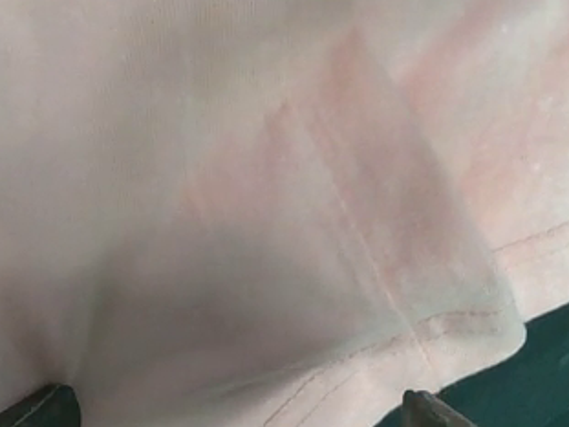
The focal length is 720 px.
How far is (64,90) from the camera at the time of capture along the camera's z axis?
0.125 metres

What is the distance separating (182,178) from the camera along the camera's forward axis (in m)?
0.143

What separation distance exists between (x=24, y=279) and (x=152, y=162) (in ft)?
0.108

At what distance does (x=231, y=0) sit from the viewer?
0.432 ft

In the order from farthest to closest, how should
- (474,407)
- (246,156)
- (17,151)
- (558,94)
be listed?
(474,407) > (558,94) > (246,156) > (17,151)

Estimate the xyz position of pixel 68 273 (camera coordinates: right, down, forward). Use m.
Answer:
(-0.042, 0.012, 0.138)

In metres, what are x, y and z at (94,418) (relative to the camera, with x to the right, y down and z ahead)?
(-0.042, 0.045, 0.152)

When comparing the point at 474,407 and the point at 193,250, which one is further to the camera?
the point at 474,407

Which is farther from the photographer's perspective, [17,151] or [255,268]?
[255,268]

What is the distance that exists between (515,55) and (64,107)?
0.101m

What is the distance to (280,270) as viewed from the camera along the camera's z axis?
0.508 ft

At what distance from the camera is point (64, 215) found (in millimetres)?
133

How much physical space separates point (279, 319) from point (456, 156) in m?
0.056

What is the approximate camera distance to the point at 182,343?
6.04 inches

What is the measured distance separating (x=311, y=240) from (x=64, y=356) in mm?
57

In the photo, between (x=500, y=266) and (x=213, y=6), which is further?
(x=500, y=266)

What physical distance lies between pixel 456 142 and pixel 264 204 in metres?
0.050

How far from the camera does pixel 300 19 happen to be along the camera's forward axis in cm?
14.1

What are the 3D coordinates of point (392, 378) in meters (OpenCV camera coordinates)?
(0.028, 0.043, 0.182)

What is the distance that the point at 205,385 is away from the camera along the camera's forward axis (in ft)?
0.521

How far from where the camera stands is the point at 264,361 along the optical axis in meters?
0.162

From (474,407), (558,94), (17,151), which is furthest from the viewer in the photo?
(474,407)
